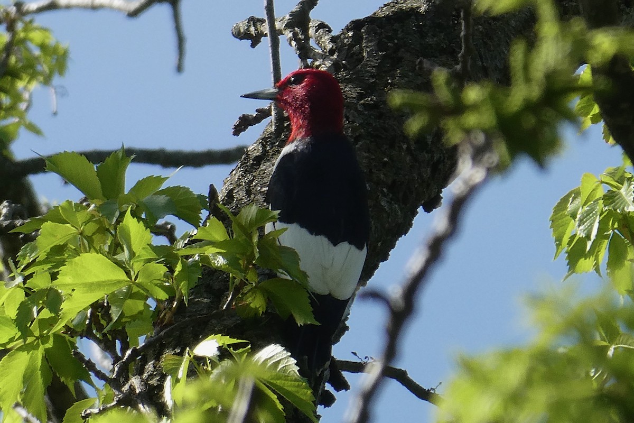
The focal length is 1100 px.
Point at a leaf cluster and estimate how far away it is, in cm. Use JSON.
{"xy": [253, 258], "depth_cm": 61.3}
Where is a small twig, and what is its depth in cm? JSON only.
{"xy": [151, 342], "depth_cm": 62.3}
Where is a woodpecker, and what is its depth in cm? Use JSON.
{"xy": [317, 206], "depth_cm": 83.0}
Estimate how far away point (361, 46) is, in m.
0.816
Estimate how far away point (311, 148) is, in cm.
85.6
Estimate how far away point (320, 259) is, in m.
0.795
